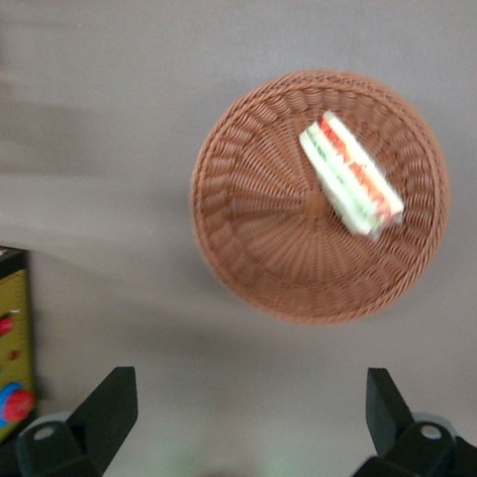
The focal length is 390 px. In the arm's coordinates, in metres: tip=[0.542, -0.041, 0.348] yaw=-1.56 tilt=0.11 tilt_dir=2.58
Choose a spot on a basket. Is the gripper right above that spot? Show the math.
Basket: pixel (271, 234)
Going straight down, the gripper lands at: (287, 220)
Error right in the picture ≈ -0.021 m
Error up in the picture ≈ -0.019 m
Picture right, in the arm's axes = (cos(yaw), sin(yaw)) = (cos(-1.56), sin(-1.56)) = (0.011, -1.000)
Picture up, in the arm's axes = (-sin(yaw), cos(yaw)) = (1.000, 0.011)
Move = error right × picture right + error up × picture up = -0.021 × (0.011, -1.000) + (-0.019) × (1.000, 0.011) = (-0.019, 0.021) m
Goal = tip + move = (0.542, -0.041) + (-0.019, 0.021) = (0.523, -0.020) m
Distance to move = √((-0.019)² + 0.021²) = 0.028 m
Lined up (within 0.02 m)? 0.028 ≥ 0.02, so no
